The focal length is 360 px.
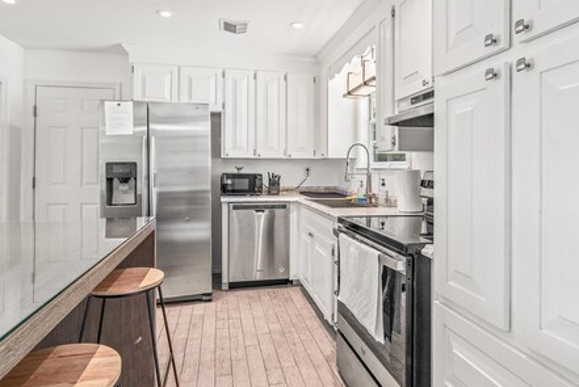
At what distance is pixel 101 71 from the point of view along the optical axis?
13.2 feet

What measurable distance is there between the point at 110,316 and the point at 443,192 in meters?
1.66

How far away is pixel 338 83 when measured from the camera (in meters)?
3.77

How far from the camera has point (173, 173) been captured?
10.9ft

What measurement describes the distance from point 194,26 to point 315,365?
2947 mm

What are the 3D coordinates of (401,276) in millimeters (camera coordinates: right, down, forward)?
(441, 320, 1441)

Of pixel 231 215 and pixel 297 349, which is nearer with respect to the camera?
pixel 297 349

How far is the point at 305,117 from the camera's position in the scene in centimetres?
405

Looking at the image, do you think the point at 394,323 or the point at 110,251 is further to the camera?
the point at 394,323

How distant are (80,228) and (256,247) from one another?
2.17 m

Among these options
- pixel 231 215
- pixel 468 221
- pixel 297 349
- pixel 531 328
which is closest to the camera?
pixel 531 328

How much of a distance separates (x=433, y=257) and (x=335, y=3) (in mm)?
2258

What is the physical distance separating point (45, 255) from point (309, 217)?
2.30 m

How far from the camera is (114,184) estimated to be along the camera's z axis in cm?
326

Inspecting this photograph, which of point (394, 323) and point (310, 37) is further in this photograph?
point (310, 37)

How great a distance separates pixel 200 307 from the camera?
10.7 feet

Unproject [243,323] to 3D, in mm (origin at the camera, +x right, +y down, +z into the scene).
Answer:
(-366, 1017, 2912)

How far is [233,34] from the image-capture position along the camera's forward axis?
3.34 meters

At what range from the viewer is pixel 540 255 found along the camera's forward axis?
33.1 inches

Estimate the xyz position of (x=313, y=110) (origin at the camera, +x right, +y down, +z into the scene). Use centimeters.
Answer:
(27, -97, 406)

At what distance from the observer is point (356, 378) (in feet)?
6.26

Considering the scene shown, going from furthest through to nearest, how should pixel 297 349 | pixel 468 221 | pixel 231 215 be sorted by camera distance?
pixel 231 215, pixel 297 349, pixel 468 221

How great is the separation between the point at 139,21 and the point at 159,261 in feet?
7.19
